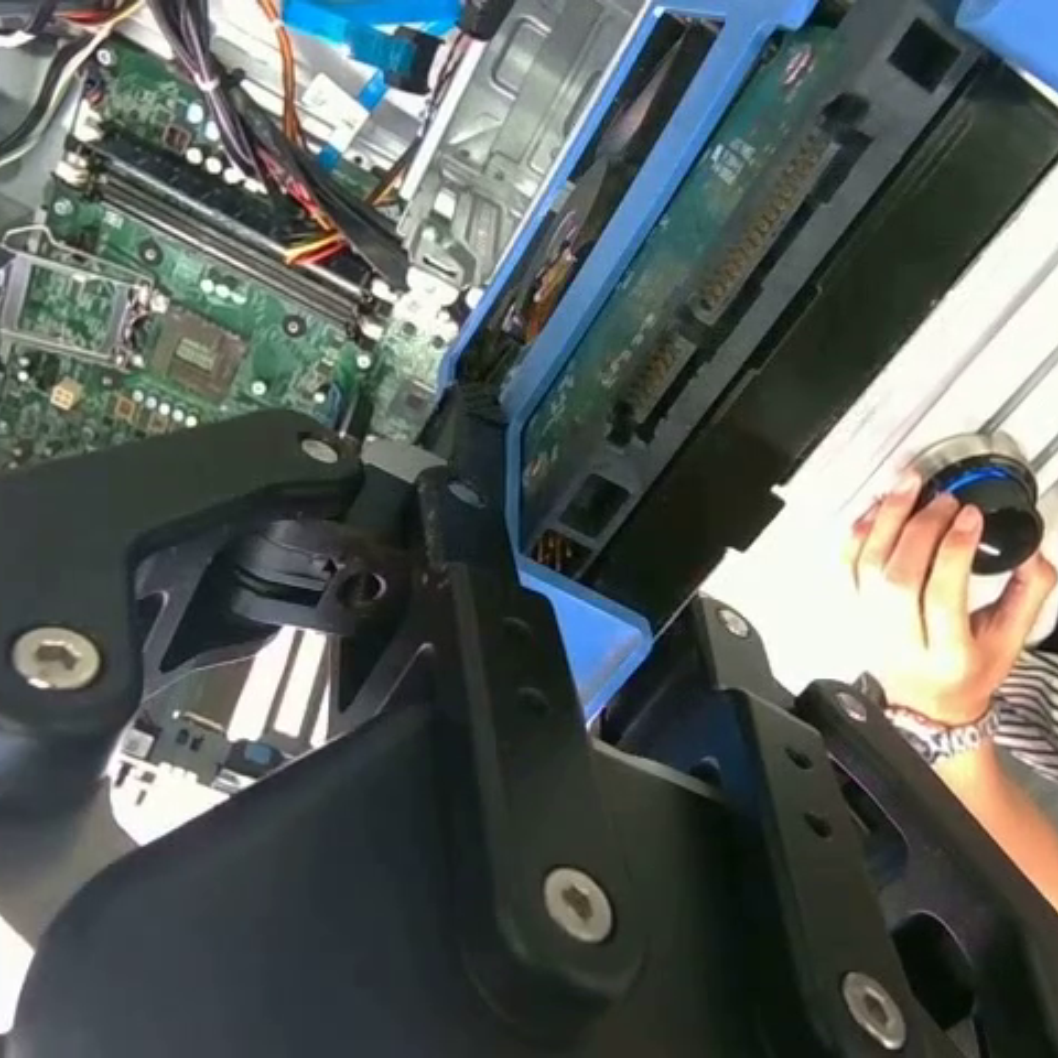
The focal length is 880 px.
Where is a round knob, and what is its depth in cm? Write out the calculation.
Position in the image: (977, 468)
Edge pixels: (944, 443), (1028, 556)
Size in the image = sqrt((1028 - 944)^2 + (556 - 443)^2) = 141 px
True size: about 7.3 cm
Distance from the camera = focal length * true size / size in the image = 880 * 7.3 / 141 = 45.6 cm
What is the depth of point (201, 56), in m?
0.313
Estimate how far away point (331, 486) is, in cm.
10.7
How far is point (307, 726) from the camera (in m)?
0.465
